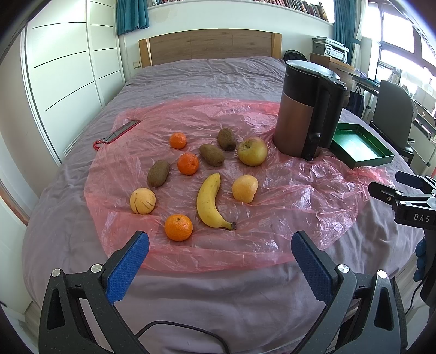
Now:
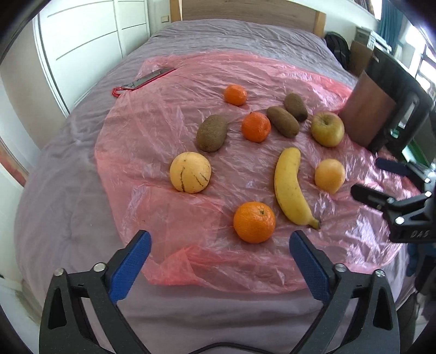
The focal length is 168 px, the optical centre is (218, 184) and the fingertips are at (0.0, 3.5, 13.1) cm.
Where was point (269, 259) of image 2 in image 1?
[186, 250]
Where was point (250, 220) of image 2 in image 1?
[170, 224]
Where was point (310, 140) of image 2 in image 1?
[235, 164]
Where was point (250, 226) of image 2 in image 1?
[170, 228]
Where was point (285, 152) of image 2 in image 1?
[208, 178]
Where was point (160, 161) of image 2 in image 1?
[125, 196]
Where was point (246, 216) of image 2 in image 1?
[168, 222]
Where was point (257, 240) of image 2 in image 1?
[178, 238]
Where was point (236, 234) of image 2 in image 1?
[167, 236]
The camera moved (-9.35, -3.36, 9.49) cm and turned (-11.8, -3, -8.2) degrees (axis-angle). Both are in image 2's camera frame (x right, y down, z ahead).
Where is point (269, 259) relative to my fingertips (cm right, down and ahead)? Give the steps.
In image 1: (186, 250)
Lens distortion: too large to triangulate
Estimated depth ≈ 14.5 cm
Right of the camera ≈ 4.8 cm
Down from the camera ≈ 7.2 cm
Offset = (right, down, depth) - fingertips = (4.8, 7.2, 14.5) - (0.0, 3.5, 13.1) = (4.8, 3.7, 1.4) cm
Would closing now pinch that exact spot? no
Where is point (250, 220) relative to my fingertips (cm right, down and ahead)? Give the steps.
In image 1: (170, 224)
Lens distortion: small
With the camera's turn undone = (170, 224) rotated by (11.8, 3, 8.2) degrees = (178, 182)
Parallax in x = 178 - 250 = -72 px
Pixels from centre = 178 - 218 = -40 px
Depth = (focal length * move right - pixels from centre * move ahead) / parallax = (168 * (-9.35) - (-40) * 9.49) / (-72) = (-1570.8 - (-379.6)) / (-72) = -1191.2 / (-72) = 16.5 cm
Right of the camera = (x - centre x) * depth / focal length = (250 - 218) * 16.5 / 168 = 3.1 cm
Down from the camera = (y - centre y) * depth / focal length = (220 - 184) * 16.5 / 168 = 3.5 cm
Offset = (right, down, depth) - fingertips = (3.1, 3.5, 16.5) - (0.0, 3.5, 13.1) = (3.1, 0.0, 3.4) cm
Would closing now pinch that exact spot? no
